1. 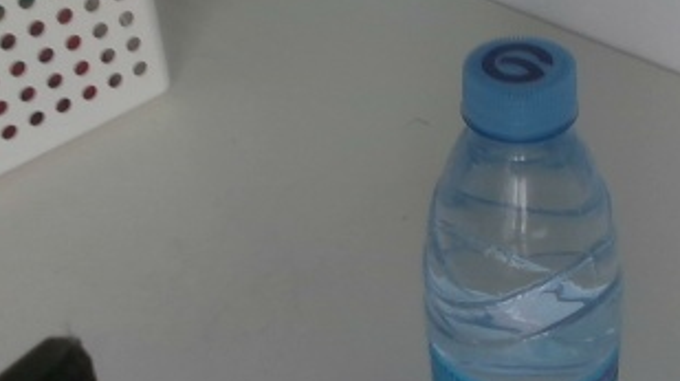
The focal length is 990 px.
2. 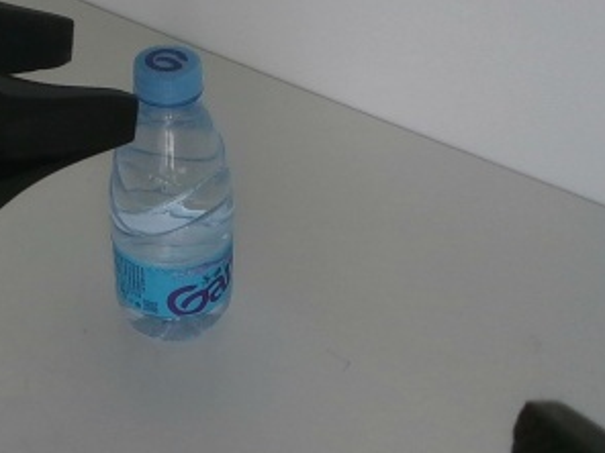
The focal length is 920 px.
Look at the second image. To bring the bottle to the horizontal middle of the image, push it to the right.
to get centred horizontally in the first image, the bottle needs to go left.
